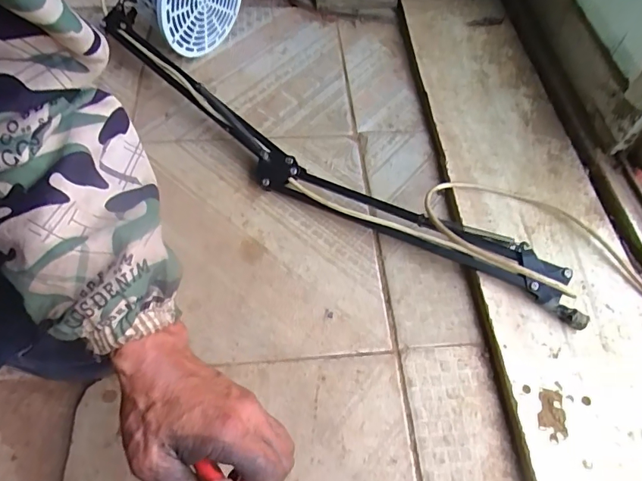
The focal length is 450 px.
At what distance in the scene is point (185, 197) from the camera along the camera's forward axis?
0.531 metres

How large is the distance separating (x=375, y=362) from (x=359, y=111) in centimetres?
32.6

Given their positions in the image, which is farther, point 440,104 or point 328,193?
point 440,104

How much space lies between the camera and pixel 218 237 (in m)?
0.505

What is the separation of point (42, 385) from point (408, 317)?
0.358 metres

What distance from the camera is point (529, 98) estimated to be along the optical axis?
601 millimetres

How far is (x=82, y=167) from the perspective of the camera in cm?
32.1

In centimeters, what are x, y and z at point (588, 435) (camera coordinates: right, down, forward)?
(24.3, 17.7, 40.2)

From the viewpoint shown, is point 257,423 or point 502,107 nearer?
point 257,423

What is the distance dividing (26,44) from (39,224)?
0.366 feet

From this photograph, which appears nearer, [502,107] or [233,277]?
[233,277]

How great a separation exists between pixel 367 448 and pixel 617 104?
1.581ft

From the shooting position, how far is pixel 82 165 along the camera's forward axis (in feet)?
1.055

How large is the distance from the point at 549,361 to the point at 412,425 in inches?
5.88

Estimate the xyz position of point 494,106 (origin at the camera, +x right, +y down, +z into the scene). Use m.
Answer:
(0.234, -0.181, 0.592)

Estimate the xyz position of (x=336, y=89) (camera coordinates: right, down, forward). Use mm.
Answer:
(21, -210, 616)

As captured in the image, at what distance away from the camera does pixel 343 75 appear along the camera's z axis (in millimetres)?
624

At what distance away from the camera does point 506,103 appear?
0.594 meters

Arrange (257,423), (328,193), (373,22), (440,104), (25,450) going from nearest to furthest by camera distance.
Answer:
(257,423) → (25,450) → (328,193) → (440,104) → (373,22)

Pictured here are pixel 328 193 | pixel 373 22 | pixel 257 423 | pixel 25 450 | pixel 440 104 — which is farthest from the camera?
pixel 373 22

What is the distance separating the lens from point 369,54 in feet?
2.062

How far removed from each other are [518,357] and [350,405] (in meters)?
0.170

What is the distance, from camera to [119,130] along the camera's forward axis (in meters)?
0.354
